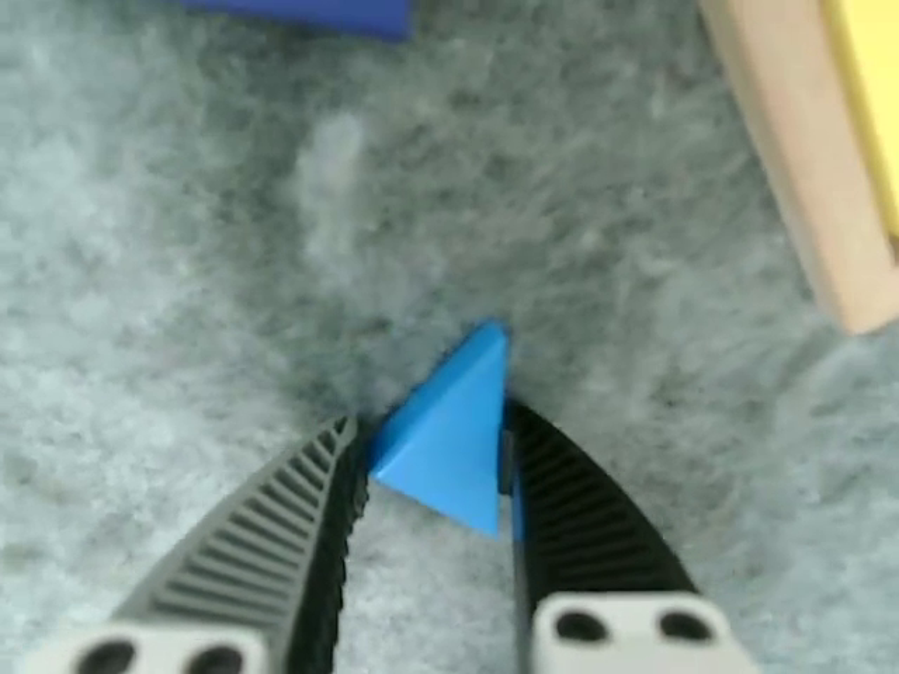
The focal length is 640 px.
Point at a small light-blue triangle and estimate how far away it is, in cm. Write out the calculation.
Location: (447, 434)
Edge pixels: (383, 422), (502, 428)
Span in the image = √((502 - 383)² + (428 - 422)²) = 119 px
Real span ≈ 2.1 cm
Depth = focal length · real span / span in the image = 640 · 2.1 / 119 = 11.3 cm
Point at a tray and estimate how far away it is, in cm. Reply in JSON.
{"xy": [801, 169], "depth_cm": 9.2}
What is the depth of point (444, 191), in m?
0.089
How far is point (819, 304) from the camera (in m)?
0.109
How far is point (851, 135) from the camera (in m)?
0.090
